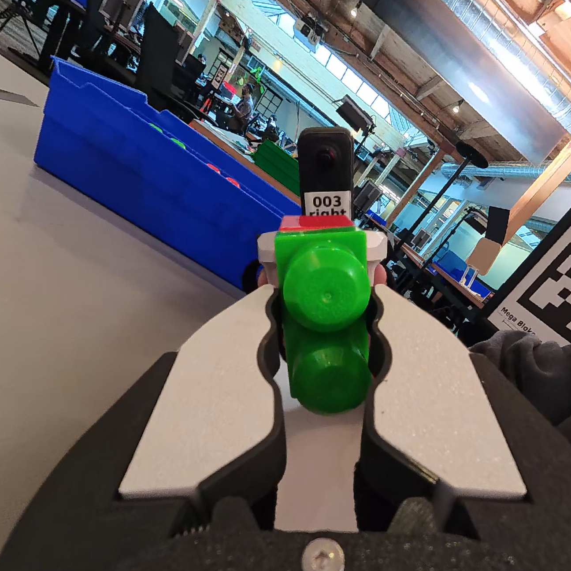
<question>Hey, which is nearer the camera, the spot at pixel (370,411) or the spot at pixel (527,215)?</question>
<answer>The spot at pixel (370,411)</answer>
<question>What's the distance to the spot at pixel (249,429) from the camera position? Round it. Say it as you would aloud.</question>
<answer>Seven centimetres</answer>
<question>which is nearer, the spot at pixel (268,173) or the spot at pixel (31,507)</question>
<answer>The spot at pixel (31,507)</answer>
